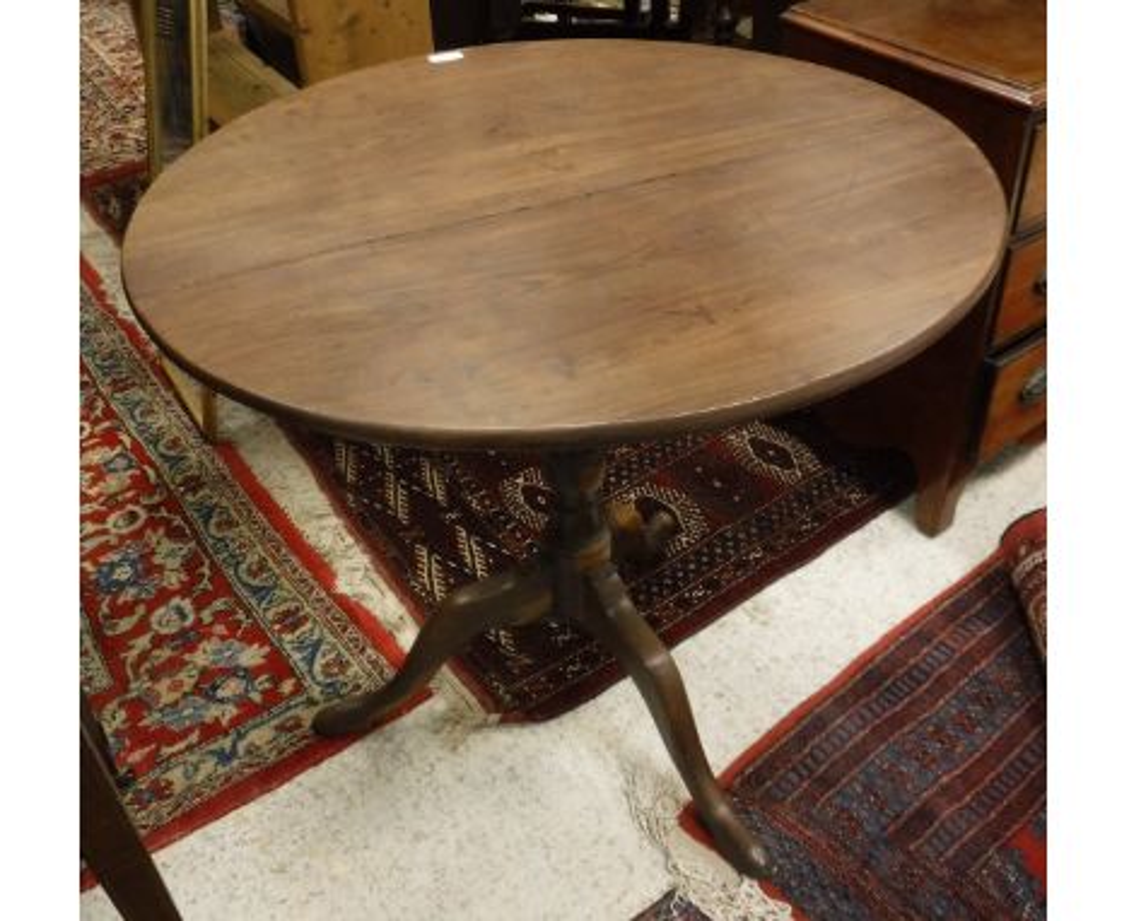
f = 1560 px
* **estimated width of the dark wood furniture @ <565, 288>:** 0.84 m
